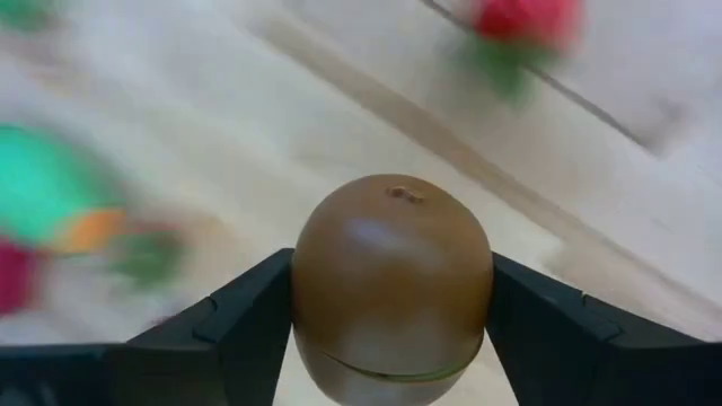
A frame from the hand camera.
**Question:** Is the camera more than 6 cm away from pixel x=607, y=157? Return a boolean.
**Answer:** true

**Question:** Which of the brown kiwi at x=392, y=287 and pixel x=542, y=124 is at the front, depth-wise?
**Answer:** the brown kiwi at x=392, y=287

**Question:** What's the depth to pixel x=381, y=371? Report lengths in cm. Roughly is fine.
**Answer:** around 8 cm

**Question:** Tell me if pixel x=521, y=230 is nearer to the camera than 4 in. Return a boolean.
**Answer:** false

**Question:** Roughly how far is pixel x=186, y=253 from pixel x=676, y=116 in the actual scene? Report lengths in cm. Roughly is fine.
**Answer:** around 22 cm

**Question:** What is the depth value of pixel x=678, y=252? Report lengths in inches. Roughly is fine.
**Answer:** around 5 in

